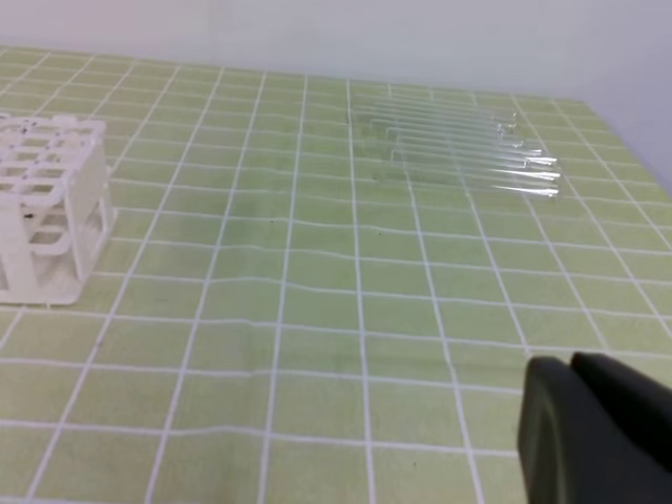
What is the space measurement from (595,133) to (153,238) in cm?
46.8

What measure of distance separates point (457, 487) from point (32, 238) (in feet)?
0.84

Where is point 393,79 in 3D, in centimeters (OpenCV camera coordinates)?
(7.7, -21.6, 72.9)

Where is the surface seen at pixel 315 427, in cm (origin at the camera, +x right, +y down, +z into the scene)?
(-0.5, 7.5, 30.1)

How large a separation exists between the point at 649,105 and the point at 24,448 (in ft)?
2.38

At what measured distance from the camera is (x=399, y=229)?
0.46 m

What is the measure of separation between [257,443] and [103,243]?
193mm

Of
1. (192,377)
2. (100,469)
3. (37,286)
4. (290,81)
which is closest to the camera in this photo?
(100,469)

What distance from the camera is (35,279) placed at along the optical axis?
0.35m

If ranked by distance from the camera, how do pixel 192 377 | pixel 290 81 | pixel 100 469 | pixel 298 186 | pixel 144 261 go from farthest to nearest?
pixel 290 81, pixel 298 186, pixel 144 261, pixel 192 377, pixel 100 469

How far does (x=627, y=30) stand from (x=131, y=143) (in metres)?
0.53

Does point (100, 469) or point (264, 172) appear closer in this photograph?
point (100, 469)

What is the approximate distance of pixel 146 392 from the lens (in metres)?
0.31

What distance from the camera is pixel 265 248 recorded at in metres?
0.42

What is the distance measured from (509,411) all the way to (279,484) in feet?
0.41

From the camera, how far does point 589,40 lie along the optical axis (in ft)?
2.30

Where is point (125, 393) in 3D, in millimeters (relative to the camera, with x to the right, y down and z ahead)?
(-96, 59, 307)

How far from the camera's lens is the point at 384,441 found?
0.977ft

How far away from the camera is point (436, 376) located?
0.34 metres

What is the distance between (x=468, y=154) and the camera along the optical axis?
584mm

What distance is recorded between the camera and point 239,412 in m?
0.30

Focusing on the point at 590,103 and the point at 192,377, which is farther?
the point at 590,103

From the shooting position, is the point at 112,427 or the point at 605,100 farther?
the point at 605,100
